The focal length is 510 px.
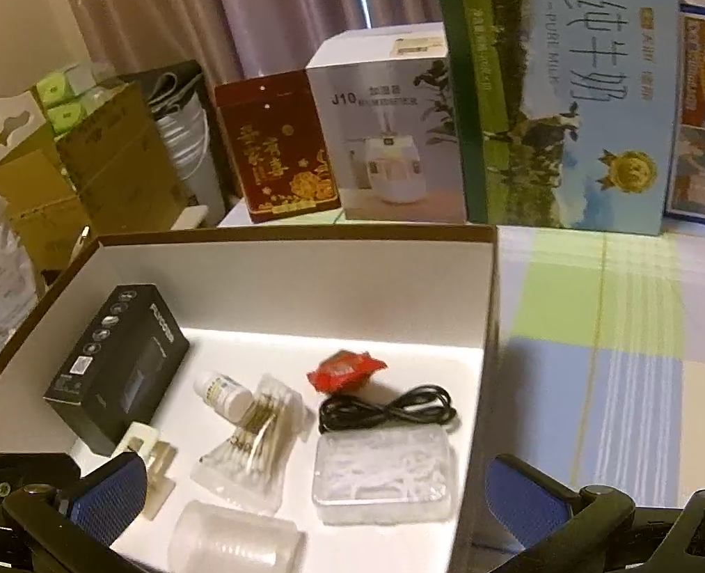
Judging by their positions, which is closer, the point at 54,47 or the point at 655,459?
the point at 655,459

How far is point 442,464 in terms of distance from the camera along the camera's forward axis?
0.997ft

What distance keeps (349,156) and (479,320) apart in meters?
0.23

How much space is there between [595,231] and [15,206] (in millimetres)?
1140

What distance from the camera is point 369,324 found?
0.41 m

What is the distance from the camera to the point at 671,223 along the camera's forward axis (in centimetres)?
46.6

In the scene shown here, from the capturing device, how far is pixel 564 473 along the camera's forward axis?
0.996 feet

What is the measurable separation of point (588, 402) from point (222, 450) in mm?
264

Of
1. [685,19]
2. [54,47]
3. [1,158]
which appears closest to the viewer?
[685,19]

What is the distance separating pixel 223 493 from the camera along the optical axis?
334mm

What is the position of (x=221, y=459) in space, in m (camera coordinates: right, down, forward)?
(-0.092, 0.121, 0.344)

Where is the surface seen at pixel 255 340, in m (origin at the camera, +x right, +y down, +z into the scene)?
(-0.085, 0.047, 0.449)

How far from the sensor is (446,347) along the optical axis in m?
0.40

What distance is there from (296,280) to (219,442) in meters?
0.14

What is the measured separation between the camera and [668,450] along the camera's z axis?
0.967 ft

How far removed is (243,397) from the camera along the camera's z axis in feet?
1.24

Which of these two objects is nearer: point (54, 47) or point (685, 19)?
point (685, 19)

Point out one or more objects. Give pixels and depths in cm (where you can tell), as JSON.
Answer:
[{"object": "clear cup", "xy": [238, 547]}, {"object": "checked cloth", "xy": [666, 339], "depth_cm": 36.4}, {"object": "open white-lined box", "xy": [488, 296]}, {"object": "black carton", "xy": [120, 365], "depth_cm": 36.9}, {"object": "red packet", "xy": [342, 369], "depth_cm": 35.3}, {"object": "clear case", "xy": [383, 477]}]
